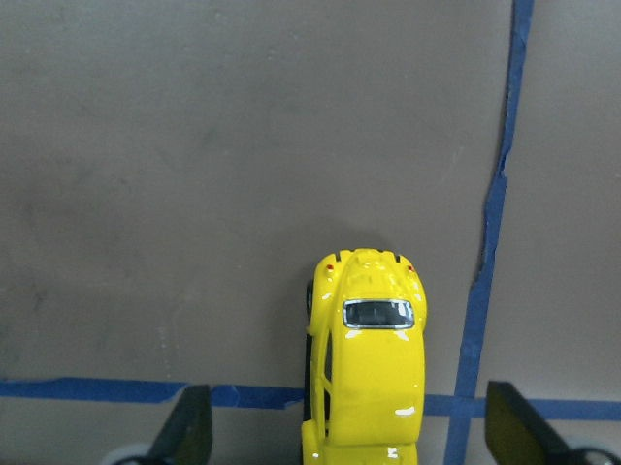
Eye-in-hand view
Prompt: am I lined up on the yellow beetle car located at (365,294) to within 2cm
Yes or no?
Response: no

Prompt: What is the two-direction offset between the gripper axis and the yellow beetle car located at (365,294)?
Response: right: 0.7cm and up: 3.5cm

